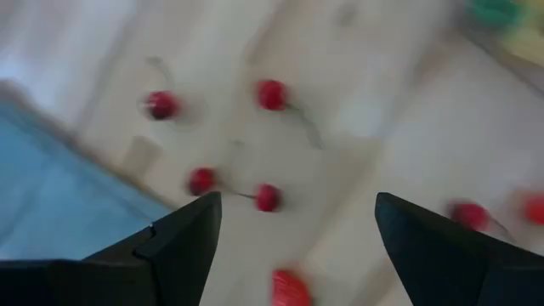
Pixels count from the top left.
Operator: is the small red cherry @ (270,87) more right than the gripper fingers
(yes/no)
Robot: no
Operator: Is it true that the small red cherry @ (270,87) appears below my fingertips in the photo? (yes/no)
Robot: no
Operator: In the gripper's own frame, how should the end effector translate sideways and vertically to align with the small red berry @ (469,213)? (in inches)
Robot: 5.0 in right, then 1.9 in down
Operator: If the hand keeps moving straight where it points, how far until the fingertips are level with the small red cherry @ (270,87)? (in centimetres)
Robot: 10.2 cm
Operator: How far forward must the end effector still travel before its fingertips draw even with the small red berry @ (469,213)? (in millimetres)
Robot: 70 mm
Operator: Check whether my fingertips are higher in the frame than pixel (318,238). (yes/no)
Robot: yes
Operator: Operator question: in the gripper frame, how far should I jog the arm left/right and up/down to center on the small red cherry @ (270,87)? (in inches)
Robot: 0.5 in left, then 1.3 in up
